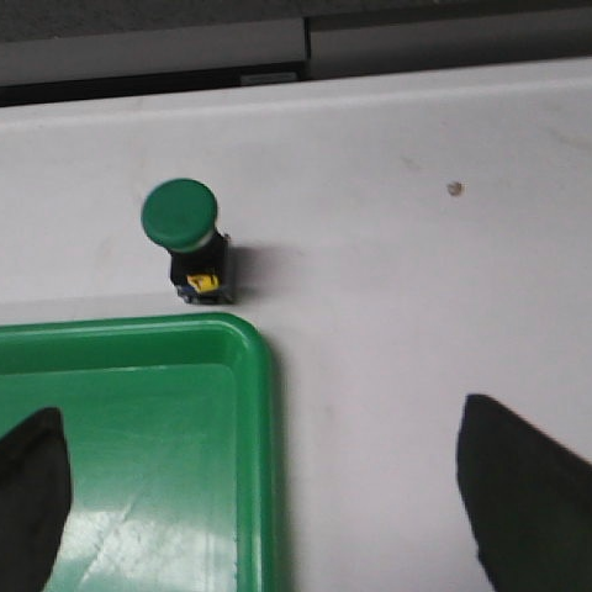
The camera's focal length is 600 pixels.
Q: How close are the fingertips to the green tray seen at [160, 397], distance-wise? A rough figure will do. Answer in a sentence.
A: The green tray lies roughly 22 cm from the fingertips.
